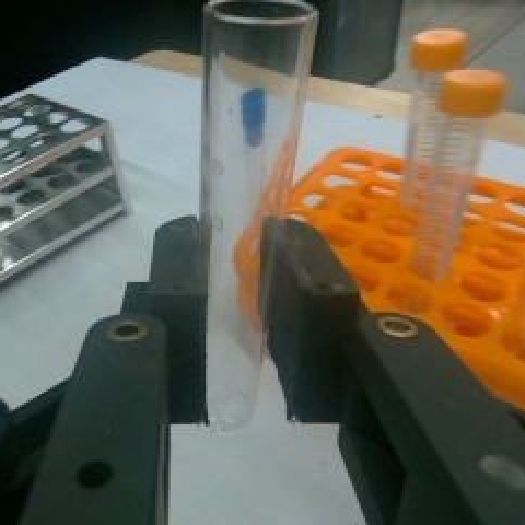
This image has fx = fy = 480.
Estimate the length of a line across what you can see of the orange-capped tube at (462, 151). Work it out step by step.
Real size ≈ 8.5 cm
Edges: (440, 278), (477, 70)
Apparent size = √((477 - 440)² + (278 - 70)²) = 211 px
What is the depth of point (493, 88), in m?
0.159
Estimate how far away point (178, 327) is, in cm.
7.0
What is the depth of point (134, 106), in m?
0.504
